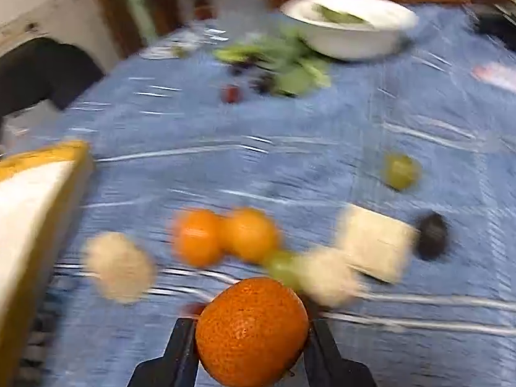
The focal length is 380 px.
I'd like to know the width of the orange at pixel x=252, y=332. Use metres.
About 0.034 metres

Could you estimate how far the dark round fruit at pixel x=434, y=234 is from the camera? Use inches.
About 7.2 inches

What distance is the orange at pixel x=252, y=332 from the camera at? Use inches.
About 3.9 inches

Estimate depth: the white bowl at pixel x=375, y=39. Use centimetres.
About 36.0 centimetres

